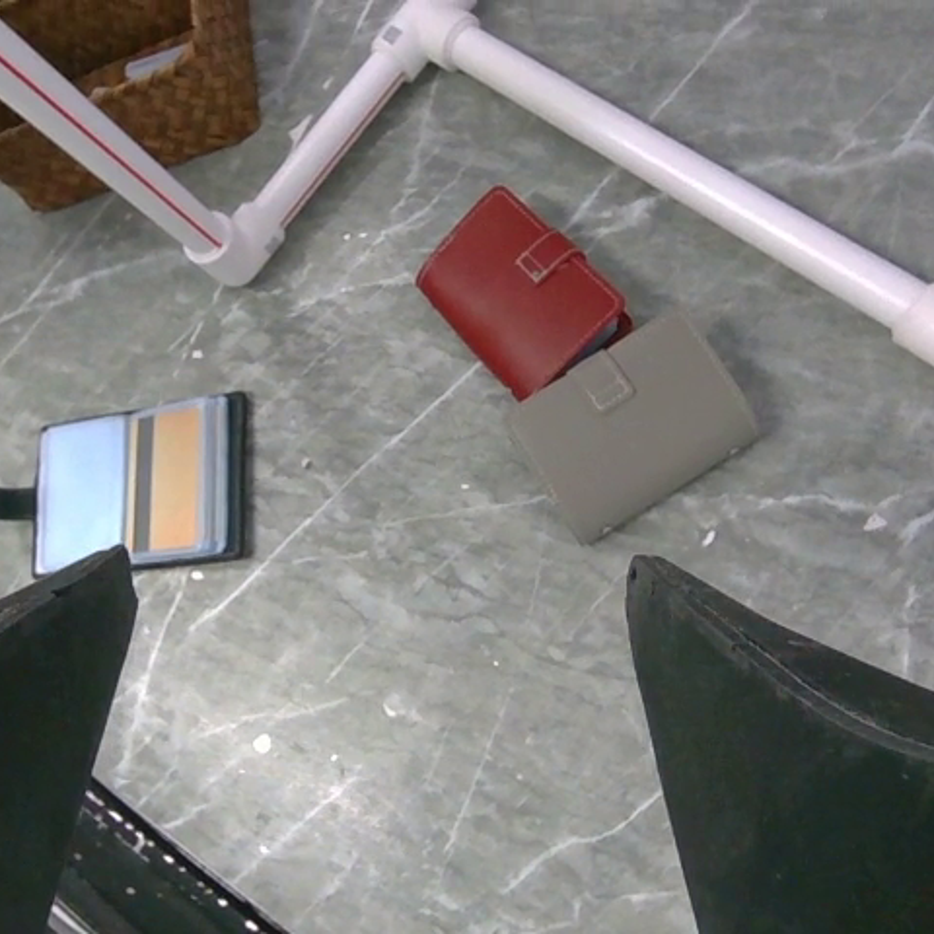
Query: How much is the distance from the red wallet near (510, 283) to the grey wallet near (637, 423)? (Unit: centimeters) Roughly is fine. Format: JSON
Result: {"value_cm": 10}
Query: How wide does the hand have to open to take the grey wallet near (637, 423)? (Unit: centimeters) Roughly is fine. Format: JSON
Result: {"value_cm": 10}
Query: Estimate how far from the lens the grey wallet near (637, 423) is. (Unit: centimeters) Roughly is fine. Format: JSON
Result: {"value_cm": 41}
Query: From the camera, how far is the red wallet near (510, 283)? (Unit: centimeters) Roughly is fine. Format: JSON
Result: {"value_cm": 45}
